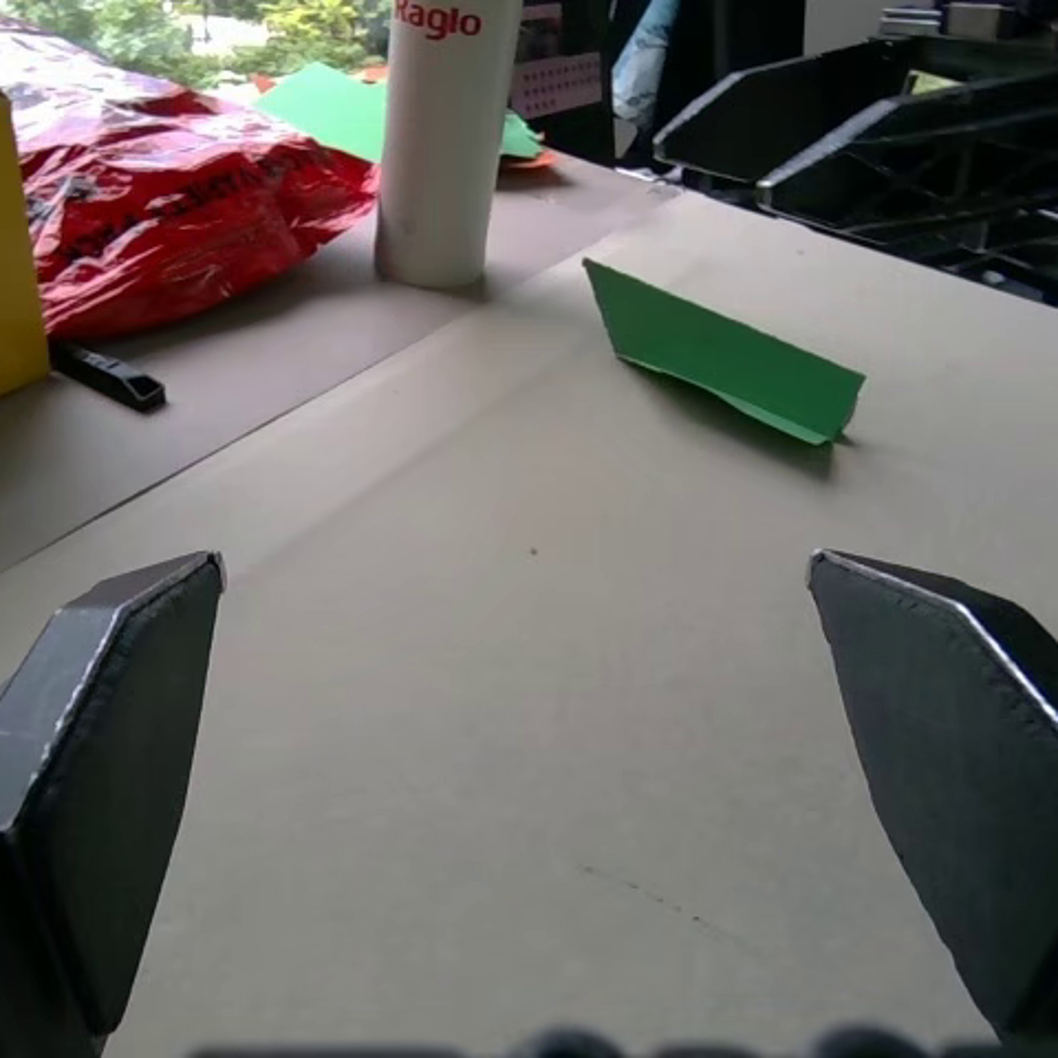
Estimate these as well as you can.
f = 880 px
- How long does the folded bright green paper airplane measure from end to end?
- 118mm
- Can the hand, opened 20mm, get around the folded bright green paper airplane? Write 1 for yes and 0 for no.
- 0
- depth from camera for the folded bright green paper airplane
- 374mm
